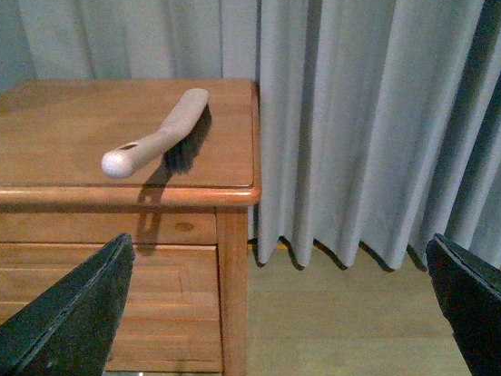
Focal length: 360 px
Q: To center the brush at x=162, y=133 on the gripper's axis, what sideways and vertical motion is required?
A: left: 0.100 m and down: 0.094 m
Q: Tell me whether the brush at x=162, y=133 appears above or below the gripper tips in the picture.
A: above
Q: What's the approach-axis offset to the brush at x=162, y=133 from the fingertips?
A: 0.276 m
